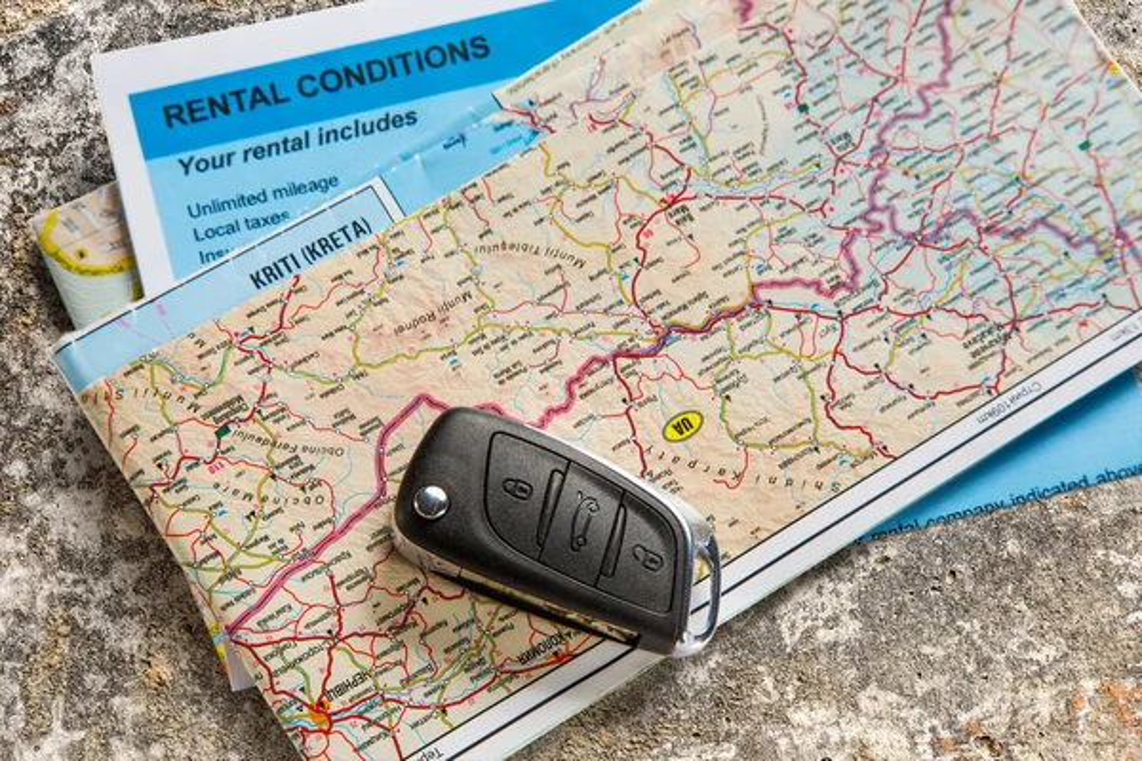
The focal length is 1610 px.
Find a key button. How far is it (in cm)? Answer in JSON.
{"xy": [520, 491], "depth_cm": 35.6}
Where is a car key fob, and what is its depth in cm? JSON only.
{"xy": [554, 533], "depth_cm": 35.6}
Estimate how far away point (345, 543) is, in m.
0.375
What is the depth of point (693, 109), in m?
0.395
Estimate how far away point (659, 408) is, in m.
0.385
